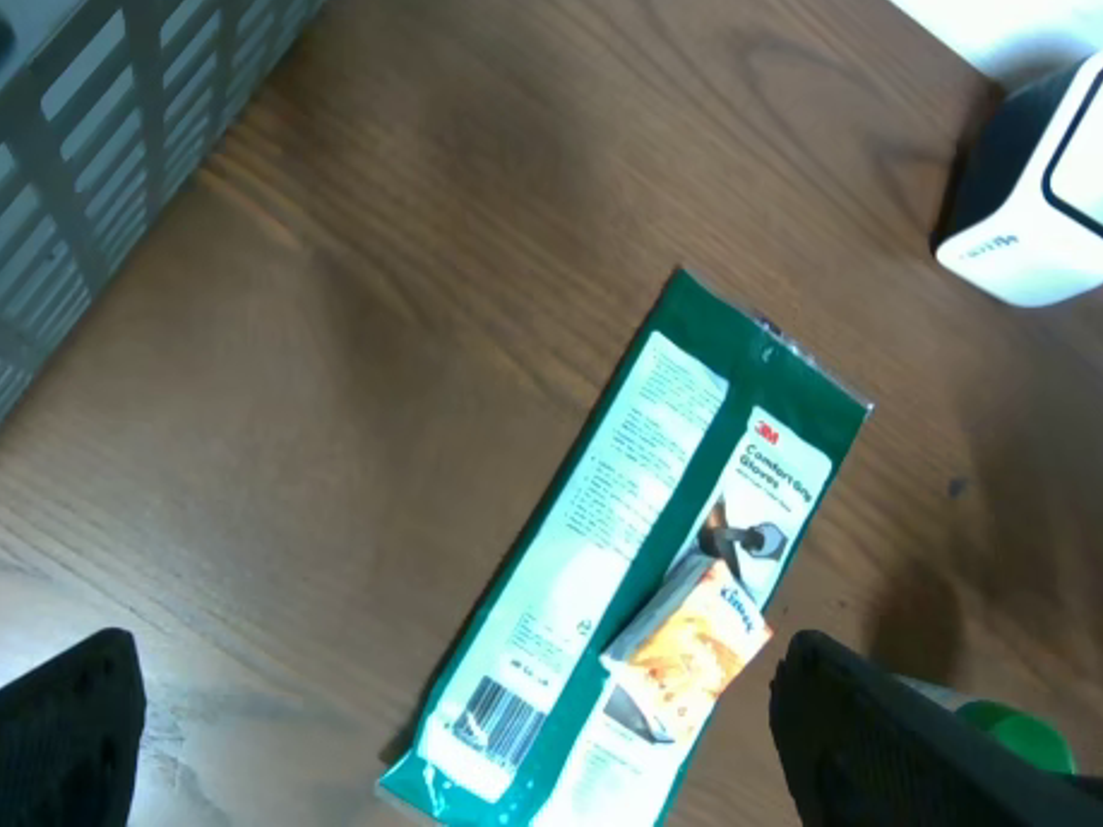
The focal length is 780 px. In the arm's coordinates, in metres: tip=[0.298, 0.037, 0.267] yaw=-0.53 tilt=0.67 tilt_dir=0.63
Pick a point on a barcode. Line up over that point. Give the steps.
Barcode: at (496, 729)
Spot straight below the gripper: (277, 553)
Error right in the image ≈ 0.101 m
Error up in the image ≈ -0.080 m
Image right, in the arm's axes = (cos(yaw), sin(yaw)) = (cos(-0.53), sin(-0.53)) = (0.863, -0.506)
Image up, in the arm's axes = (-sin(yaw), cos(yaw)) = (0.506, 0.863)
Move = error right × image right + error up × image up = 0.101 × (0.863, -0.506) + (-0.080) × (0.506, 0.863) = (0.047, -0.120) m
Goal = tip + move = (0.298, 0.037) + (0.047, -0.120) = (0.345, -0.083) m
Length of the move = √(0.047² + (-0.120)²) = 0.129 m
Lined up before the move (within 0.02 m)? 0.129 ≥ 0.02, so no
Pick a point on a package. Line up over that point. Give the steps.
Package: at (693, 477)
Spot straight below the gripper: (277, 553)
Error right in the image ≈ 0.207 m
Error up in the image ≈ 0.038 m
Image right, in the arm's axes = (cos(yaw), sin(yaw)) = (cos(-0.53), sin(-0.53)) = (0.863, -0.506)
Image up, in the arm's axes = (-sin(yaw), cos(yaw)) = (0.506, 0.863)
Move = error right × image right + error up × image up = 0.207 × (0.863, -0.506) + 0.038 × (0.506, 0.863) = (0.198, -0.072) m
Goal = tip + move = (0.298, 0.037) + (0.198, -0.072) = (0.496, -0.035) m
Length of the move = √(0.198² + (-0.072)²) = 0.211 m
Lined up before the move (within 0.02 m)? 0.211 ≥ 0.02, so no
